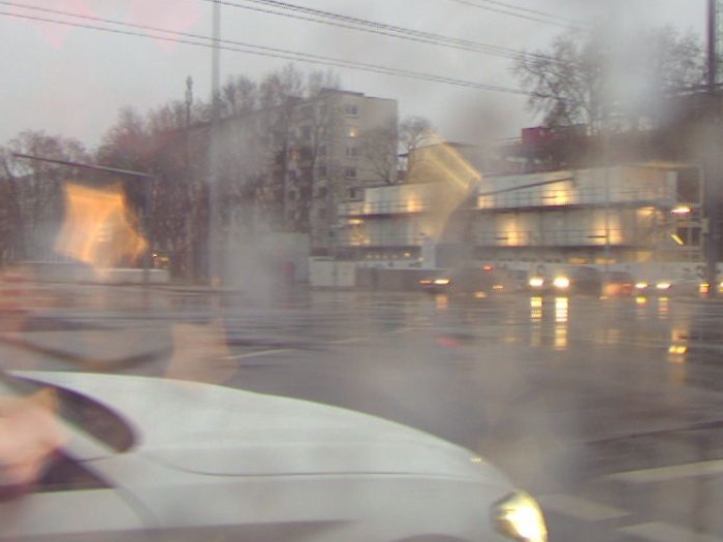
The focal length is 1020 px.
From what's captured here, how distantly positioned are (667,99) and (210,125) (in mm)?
48435

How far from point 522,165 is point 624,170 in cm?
899

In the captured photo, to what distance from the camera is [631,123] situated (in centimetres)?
8123

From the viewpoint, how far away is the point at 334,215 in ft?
187

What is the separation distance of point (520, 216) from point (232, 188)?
40.1 meters

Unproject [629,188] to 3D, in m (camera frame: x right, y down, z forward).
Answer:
(18.66, -5.70, 73.32)

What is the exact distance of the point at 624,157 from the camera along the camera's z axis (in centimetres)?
7278

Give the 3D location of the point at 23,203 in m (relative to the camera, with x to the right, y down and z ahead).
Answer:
(-5.77, -1.10, 16.85)

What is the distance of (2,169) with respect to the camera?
16655 mm

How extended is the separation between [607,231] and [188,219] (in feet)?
125

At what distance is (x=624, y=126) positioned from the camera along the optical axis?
8099cm

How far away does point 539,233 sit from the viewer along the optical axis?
7766 centimetres

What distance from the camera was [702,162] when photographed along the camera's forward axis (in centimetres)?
4357

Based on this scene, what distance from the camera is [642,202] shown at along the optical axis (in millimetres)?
74059

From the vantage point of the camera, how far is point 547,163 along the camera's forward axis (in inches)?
3040

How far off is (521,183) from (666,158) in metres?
10.7

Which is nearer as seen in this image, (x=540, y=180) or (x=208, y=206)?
(x=208, y=206)

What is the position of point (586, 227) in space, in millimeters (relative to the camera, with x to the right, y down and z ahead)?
(15870, -3043, 74257)

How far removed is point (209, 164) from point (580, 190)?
123 ft
